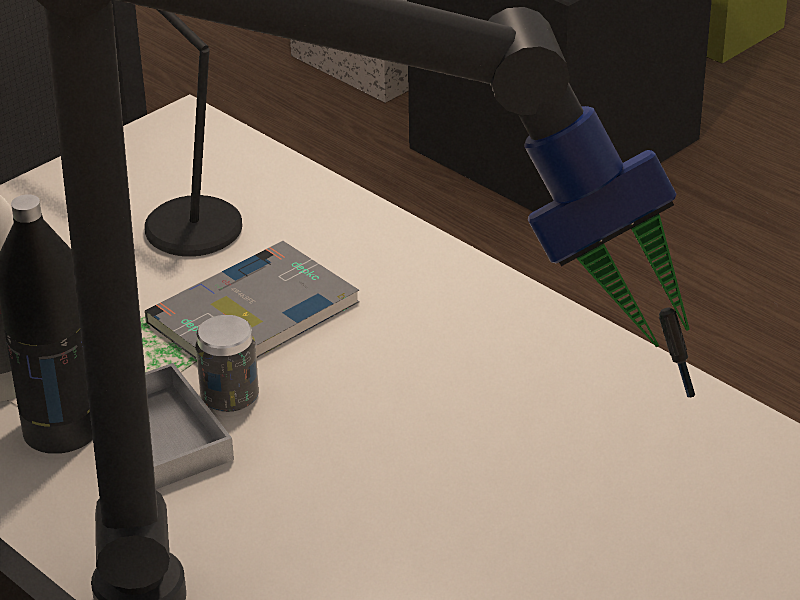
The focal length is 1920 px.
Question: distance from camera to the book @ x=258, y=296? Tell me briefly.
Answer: The book @ x=258, y=296 sits about 7.8 ft away.

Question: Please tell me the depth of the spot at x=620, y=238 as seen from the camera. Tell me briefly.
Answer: I'd say 11.7 ft.

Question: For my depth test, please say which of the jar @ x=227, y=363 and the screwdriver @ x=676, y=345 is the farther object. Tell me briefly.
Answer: The jar.

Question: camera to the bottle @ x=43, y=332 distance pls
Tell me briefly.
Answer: That's 6.8 ft.

